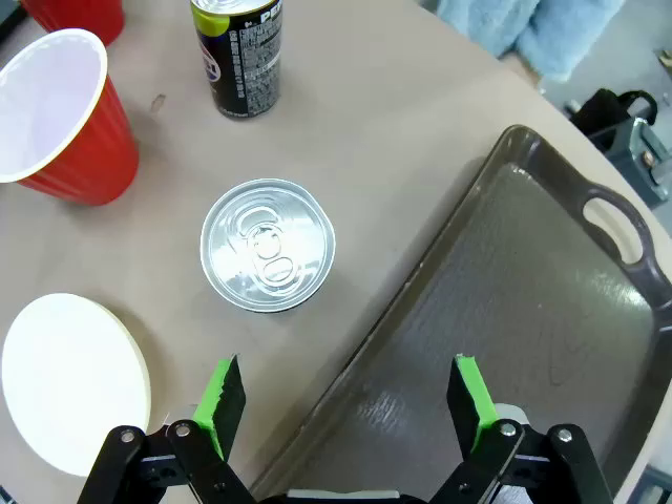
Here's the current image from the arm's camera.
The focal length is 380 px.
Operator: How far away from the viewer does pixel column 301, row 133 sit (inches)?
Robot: 11 inches.
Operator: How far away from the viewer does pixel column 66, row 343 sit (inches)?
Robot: 7 inches.
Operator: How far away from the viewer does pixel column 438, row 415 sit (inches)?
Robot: 10 inches.
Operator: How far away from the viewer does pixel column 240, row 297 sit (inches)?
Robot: 5 inches.
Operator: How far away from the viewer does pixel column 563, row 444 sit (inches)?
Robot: 3 inches.
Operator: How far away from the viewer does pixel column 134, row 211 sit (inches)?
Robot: 10 inches.
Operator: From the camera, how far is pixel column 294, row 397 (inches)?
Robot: 9 inches.
